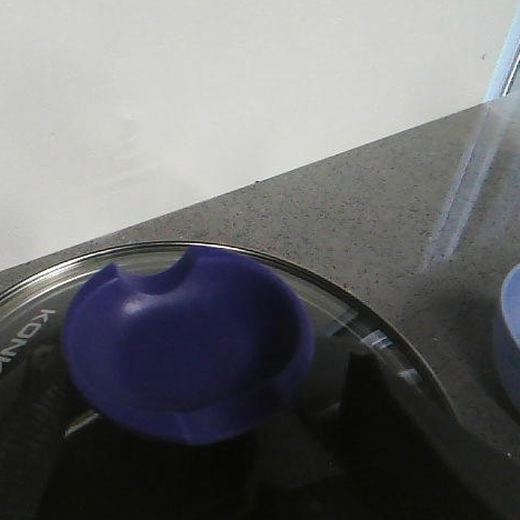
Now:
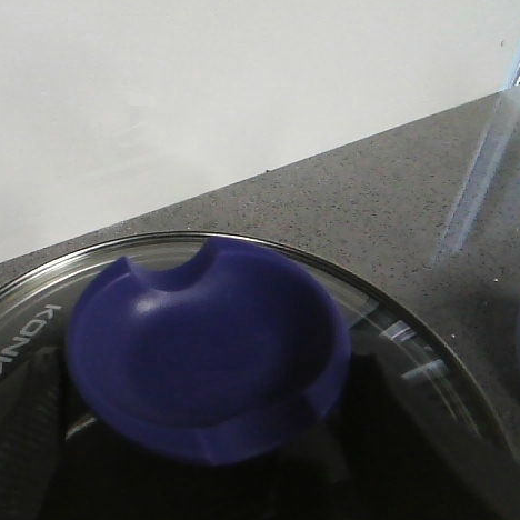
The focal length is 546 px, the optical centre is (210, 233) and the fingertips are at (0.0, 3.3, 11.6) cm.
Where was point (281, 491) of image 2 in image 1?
[261, 472]
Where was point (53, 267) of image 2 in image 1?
[48, 275]
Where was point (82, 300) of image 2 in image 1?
[74, 303]
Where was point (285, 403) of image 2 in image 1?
[254, 391]
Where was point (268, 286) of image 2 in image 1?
[243, 289]
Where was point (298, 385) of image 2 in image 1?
[266, 375]
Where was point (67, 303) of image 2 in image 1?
[61, 308]
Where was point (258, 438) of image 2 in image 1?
[232, 422]
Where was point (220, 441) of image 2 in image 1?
[197, 424]
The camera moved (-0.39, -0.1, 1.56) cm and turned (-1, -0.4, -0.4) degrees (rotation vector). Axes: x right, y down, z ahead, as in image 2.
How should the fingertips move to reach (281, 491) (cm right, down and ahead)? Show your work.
Match in image 1: (261, 472)
Lens distortion: small
With the camera's turn undone = (261, 472) rotated by (1, 0.4, 0.4) degrees = (263, 461)
Shift in y = 461 - 491 = -30 px
Pixels from centre = 461 - 233 = 228 px
Depth = (focal length * move down - pixels from centre * move ahead) / shift = (546 * (-0.1) - 228 * 1.56) / (-30) = (-54.6 - 355.68) / (-30) = -410.28 / (-30) = 13.7 cm
Right of the camera = (x - centre x) * depth / focal length = (281 - 210) * 13.7 / 546 = 1.8 cm
Down from the camera = (y - centre y) * depth / focal length = (491 - 233) * 13.7 / 546 = 6.5 cm
From the fingertips = (right, down, depth) - fingertips = (1.8, 6.5, 13.7) - (0.0, 3.3, 11.6) = (1.8, 3.2, 2.1) cm
If I closed now, would that point be between the fingertips? no
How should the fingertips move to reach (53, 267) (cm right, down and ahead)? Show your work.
Match in image 1: (48, 275)
Lens distortion: small
With the camera's turn undone = (48, 275) rotated by (1, 0.4, 0.4) degrees = (52, 264)
Shift in y = 264 - 267 = -3 px, too small to triangulate
Depth ≈ 19.6 cm
Right of the camera = (x - centre x) * depth / focal length = (53 - 210) * 19.6 / 546 = -5.6 cm
Down from the camera = (y - centre y) * depth / focal length = (267 - 233) * 19.6 / 546 = 1.2 cm
From the fingertips = (right, down, depth) - fingertips = (-5.6, 1.2, 19.6) - (0.0, 3.3, 11.6) = (-5.6, -2.1, 8.0) cm
If I closed now, would that point be between the fingertips? no
